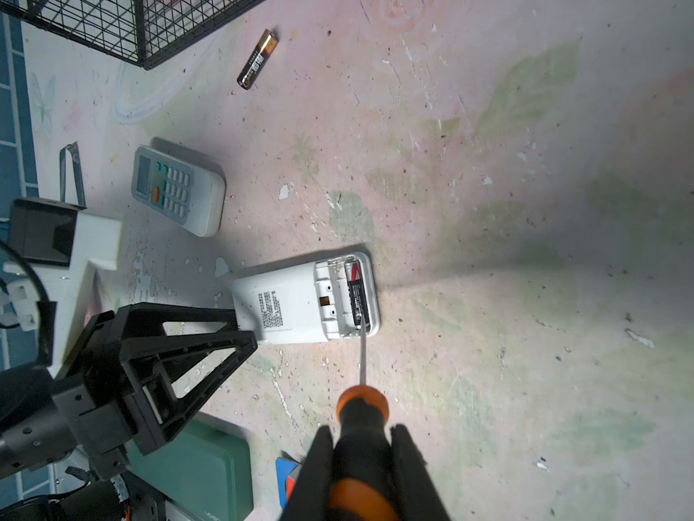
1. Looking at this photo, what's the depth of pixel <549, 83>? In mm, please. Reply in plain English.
The depth is 143 mm.
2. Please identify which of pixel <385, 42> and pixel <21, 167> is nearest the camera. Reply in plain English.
The nearer one is pixel <385, 42>.
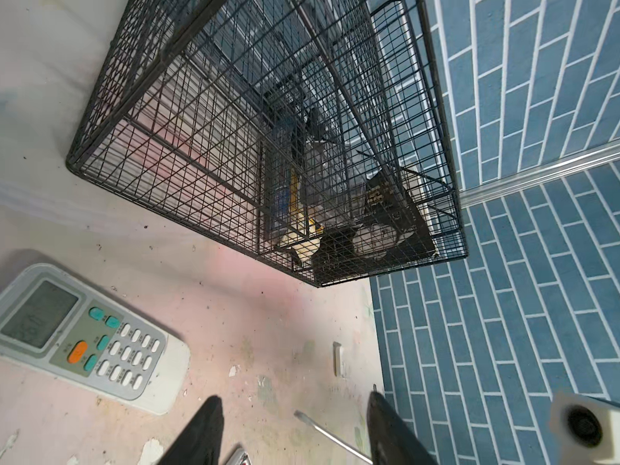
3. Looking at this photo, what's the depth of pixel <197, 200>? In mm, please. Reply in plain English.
The depth is 297 mm.
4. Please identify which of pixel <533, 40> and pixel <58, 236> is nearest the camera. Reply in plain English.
The nearer one is pixel <58, 236>.
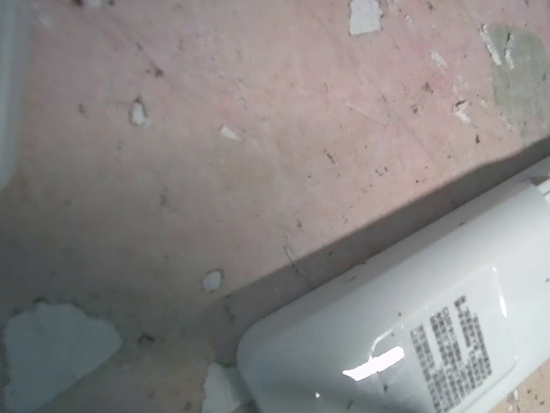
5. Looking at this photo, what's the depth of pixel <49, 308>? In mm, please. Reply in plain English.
The depth is 85 mm.
